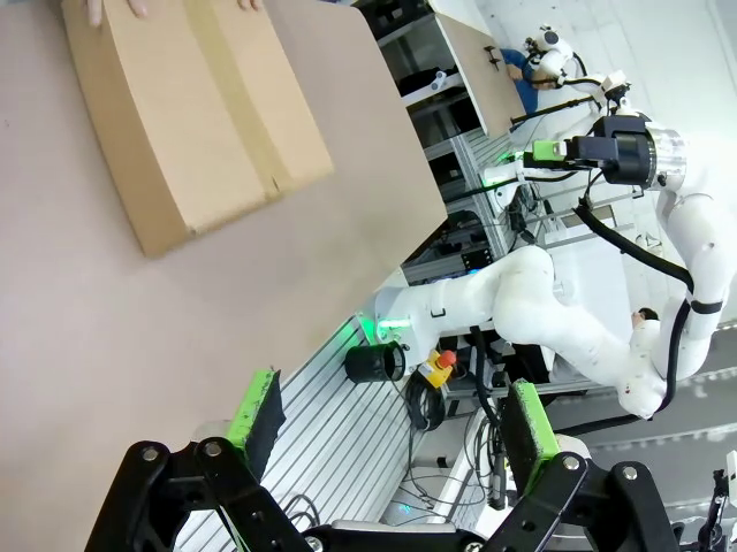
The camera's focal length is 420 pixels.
Looking at this photo, is the spot at pixel (625, 36) or the box at (197, 116) farther from where the picture was taken?
the spot at pixel (625, 36)
please estimate depth for the spot at pixel (363, 358)
Use feet.
around 2.8 ft
Who's closer to the camera, the spot at pixel (422, 22) or the spot at pixel (519, 270)?
the spot at pixel (519, 270)
